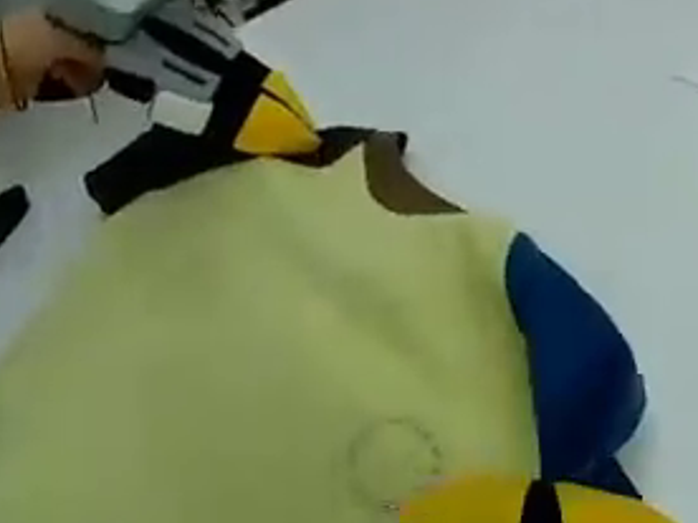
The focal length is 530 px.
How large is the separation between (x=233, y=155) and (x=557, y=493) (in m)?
0.256

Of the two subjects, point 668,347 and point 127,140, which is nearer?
point 668,347

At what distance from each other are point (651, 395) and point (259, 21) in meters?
0.547

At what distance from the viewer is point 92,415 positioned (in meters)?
0.233

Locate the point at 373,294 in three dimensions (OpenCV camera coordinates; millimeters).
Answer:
(9, 12, 200)

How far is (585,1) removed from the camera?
1.076ft

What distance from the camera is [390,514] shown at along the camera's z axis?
14.8cm

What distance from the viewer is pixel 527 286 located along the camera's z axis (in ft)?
0.520

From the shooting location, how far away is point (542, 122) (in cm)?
24.7

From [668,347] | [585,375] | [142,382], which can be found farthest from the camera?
[142,382]

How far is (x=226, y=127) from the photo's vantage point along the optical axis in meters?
0.277

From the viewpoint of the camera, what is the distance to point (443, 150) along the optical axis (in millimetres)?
260

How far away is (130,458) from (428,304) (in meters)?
0.145

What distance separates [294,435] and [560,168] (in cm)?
15.8

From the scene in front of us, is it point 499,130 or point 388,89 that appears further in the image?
point 388,89

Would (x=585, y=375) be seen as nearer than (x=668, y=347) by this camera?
Yes

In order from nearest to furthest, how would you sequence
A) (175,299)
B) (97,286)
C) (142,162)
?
(175,299) < (97,286) < (142,162)

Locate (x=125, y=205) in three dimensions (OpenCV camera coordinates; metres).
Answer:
(-0.155, -0.034, 0.338)

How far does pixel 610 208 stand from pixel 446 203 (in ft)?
0.225

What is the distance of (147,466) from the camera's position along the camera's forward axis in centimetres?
20.0

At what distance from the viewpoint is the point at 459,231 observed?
19.7 cm

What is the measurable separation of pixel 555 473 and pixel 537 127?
0.184m

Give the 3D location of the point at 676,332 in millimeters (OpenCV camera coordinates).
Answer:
(105, 25, 149)
